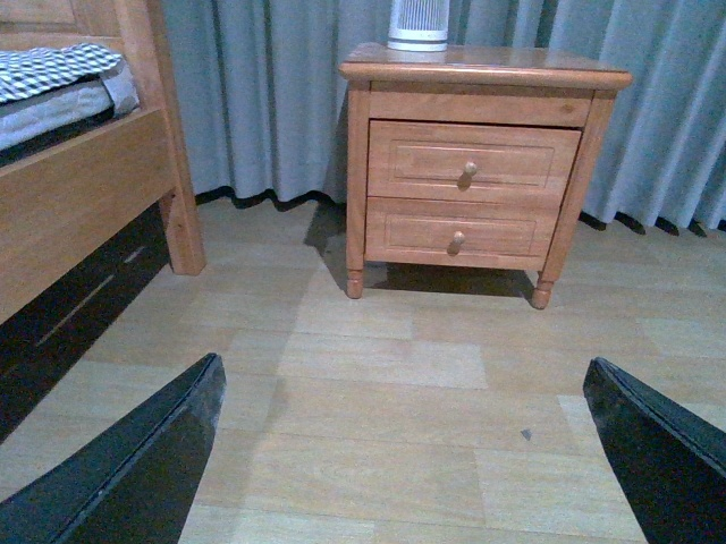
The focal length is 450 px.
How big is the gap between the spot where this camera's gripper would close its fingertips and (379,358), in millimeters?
763

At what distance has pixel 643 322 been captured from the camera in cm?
95.9

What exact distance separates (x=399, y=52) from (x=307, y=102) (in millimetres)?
365

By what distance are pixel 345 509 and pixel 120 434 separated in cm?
59.4

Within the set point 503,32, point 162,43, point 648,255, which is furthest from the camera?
point 648,255

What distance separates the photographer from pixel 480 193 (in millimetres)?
830

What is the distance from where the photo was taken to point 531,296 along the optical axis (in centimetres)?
103.3

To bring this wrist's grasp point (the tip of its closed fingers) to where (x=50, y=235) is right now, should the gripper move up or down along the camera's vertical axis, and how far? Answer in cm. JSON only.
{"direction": "up", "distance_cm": 7.9}

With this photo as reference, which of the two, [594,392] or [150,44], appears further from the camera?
[150,44]

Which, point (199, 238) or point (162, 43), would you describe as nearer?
point (162, 43)

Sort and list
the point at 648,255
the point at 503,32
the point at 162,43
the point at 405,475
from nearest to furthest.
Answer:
the point at 405,475, the point at 162,43, the point at 503,32, the point at 648,255

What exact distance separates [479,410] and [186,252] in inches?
27.08

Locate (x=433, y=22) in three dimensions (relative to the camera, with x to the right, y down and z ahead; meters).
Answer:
(0.133, -0.479, 0.839)

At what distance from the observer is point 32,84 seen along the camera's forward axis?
23.47 inches

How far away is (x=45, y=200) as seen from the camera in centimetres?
58.3

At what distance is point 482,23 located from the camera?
97.0 centimetres

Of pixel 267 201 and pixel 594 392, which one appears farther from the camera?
pixel 267 201

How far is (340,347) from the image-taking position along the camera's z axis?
879mm

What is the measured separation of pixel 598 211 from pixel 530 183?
573 millimetres

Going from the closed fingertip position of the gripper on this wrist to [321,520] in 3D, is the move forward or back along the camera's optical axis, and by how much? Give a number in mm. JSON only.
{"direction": "forward", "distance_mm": 480}

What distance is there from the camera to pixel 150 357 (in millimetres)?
818

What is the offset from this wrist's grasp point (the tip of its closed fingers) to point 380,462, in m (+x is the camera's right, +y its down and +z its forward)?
(0.017, 0.247, 0.555)

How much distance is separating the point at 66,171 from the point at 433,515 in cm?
67.6

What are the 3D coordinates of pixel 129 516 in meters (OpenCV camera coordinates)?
(-0.035, 0.036, 0.068)

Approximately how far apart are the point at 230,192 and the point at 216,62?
452mm

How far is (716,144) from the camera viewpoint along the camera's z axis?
1.075 metres

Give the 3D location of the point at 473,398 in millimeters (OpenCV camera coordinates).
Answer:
(189, 204, 770)
